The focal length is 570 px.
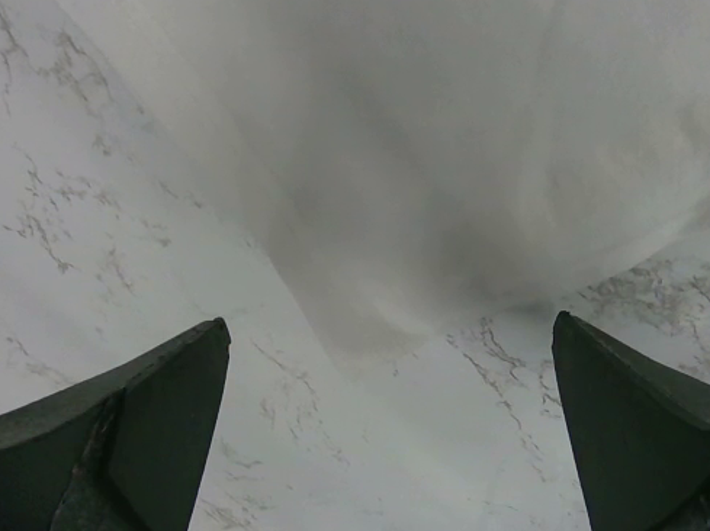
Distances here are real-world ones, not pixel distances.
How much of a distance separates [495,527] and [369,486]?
0.050 m

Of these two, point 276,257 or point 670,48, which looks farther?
point 276,257

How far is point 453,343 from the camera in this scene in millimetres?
171

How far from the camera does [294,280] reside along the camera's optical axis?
0.181 meters

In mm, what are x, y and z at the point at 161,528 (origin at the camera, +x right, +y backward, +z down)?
(-36, -109, 50)

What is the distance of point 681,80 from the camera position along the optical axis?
0.364ft

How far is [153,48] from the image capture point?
156 millimetres

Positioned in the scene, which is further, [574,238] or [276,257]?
[276,257]

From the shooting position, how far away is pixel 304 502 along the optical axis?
0.819 feet

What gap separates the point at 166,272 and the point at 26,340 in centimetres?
10.4

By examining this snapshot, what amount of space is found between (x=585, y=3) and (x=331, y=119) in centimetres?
6.5

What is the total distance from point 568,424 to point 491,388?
0.042m

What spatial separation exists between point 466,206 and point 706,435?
8.4 centimetres

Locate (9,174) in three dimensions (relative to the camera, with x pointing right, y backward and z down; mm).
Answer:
(-121, -206, -32)

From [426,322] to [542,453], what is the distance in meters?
0.060

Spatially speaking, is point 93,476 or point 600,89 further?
point 600,89

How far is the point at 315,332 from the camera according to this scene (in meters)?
0.191

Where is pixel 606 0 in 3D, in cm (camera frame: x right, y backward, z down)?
(5.0, -10.9, -5.3)

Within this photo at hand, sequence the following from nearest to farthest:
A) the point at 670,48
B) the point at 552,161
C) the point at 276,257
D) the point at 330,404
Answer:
the point at 670,48
the point at 552,161
the point at 276,257
the point at 330,404

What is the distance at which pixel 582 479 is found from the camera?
124 mm

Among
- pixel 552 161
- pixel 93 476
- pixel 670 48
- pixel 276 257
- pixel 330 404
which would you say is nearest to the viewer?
pixel 93 476

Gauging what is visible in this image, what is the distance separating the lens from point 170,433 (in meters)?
0.113

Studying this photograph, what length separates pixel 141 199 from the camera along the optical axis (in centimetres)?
18.8
